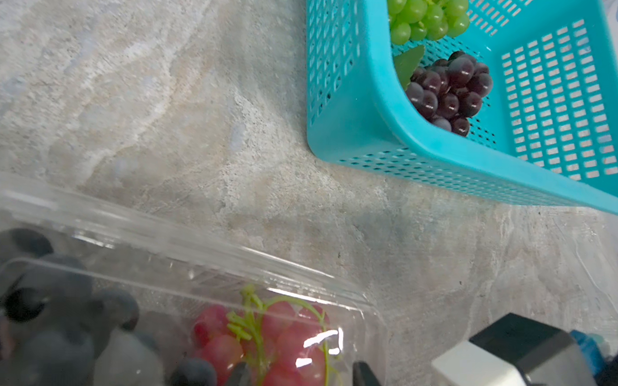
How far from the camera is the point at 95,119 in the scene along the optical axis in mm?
151

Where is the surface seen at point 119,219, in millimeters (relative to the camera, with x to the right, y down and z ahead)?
(-93, 12, 146)

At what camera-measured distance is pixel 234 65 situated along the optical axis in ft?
0.654

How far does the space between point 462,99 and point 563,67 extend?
202 mm

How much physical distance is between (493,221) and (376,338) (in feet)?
0.668

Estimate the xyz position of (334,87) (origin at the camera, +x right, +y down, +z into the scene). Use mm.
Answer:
(14, -54, 167)

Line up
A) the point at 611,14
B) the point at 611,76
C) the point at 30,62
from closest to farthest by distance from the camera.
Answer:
1. the point at 30,62
2. the point at 611,76
3. the point at 611,14

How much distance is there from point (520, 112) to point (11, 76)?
448 mm

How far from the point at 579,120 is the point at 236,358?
0.396m

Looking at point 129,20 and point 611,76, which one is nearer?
point 129,20

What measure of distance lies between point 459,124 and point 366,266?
0.126 meters

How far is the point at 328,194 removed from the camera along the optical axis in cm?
21.8

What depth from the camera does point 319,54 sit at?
194 mm

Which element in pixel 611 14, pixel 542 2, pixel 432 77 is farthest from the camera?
pixel 611 14

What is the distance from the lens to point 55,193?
0.444ft

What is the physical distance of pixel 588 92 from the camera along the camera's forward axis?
1.058ft

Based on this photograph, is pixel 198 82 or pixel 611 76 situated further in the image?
pixel 611 76

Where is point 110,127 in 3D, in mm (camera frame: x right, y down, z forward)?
(-102, -31, 154)

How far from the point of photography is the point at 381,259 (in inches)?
9.15

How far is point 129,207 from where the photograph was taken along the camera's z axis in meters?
0.150

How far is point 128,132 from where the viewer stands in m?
0.157

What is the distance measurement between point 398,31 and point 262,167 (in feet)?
0.588

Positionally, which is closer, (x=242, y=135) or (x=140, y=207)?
(x=140, y=207)
